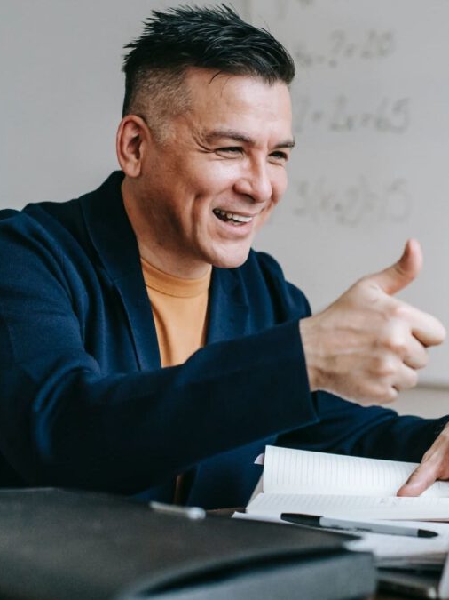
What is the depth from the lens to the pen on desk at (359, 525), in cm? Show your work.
Edge pixels: (280, 518), (439, 535)
Physical size parallel to the image plane: about 13.6 cm
Size in the image = sqrt((439 - 280)^2 + (535 - 518)^2) = 160 px
Focal length: about 1010 px
Distance = focal length * physical size / size in the image = 1010 * 13.6 / 160 = 85.8 cm
